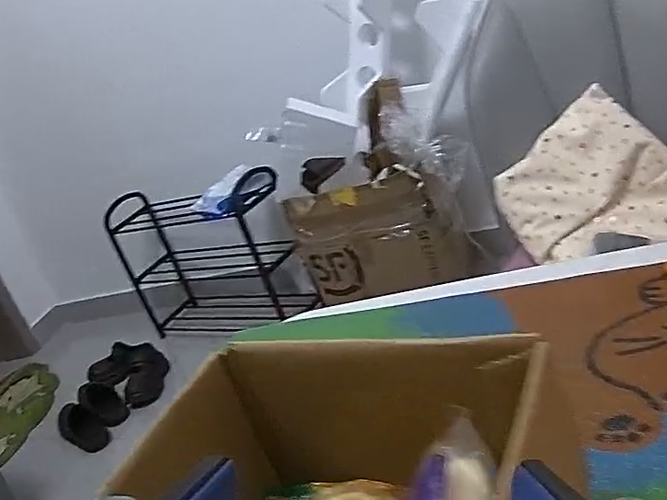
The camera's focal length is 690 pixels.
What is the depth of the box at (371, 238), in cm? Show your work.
Physical span ≈ 45.2 cm
Endpoints: (298, 257), (453, 217)
Apparent span = √((453 - 298)² + (257 - 217)²) = 160 px
Distance = focal length × physical span / apparent span = 690 × 45.2 / 160 = 194.9 cm
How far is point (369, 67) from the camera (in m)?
1.797
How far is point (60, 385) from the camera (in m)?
2.407
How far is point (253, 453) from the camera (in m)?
0.340
